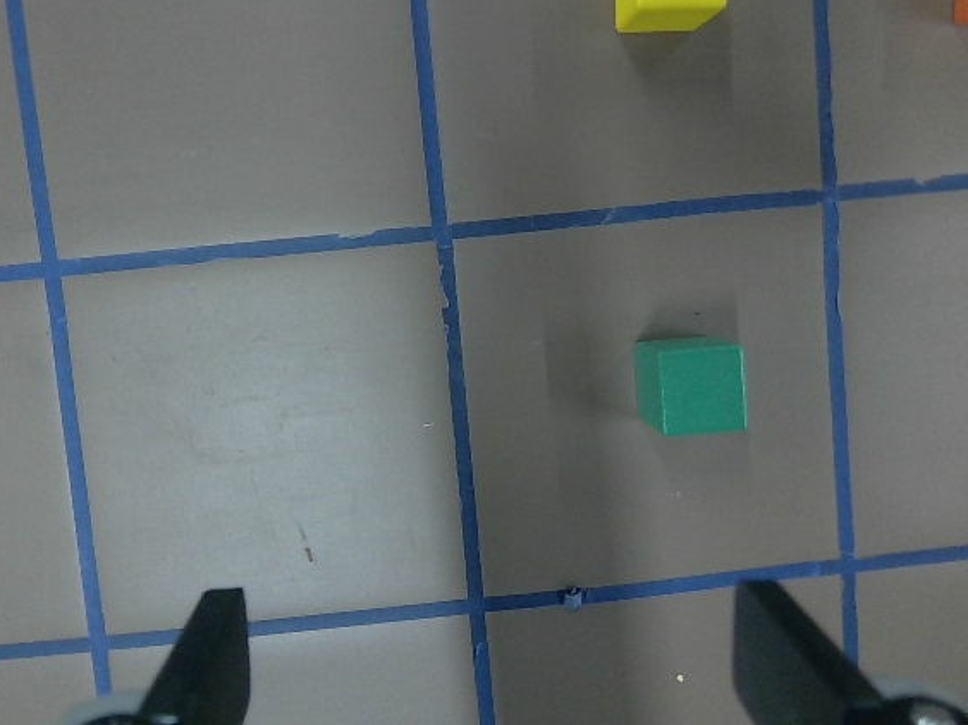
(1) how much distance between gripper fingers and the green block @ (690, 380)
A) 31.9 cm
B) 83.8 cm
C) 19.7 cm
D) 51.7 cm
Solution: A
